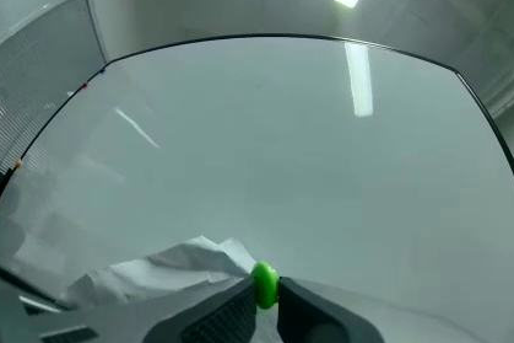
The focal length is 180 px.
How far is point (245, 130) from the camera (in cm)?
22.0
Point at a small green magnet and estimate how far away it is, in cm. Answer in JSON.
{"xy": [265, 284], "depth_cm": 9.1}
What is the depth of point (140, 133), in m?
0.246
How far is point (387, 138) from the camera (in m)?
0.197
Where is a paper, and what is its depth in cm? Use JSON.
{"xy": [179, 264], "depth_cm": 13.1}
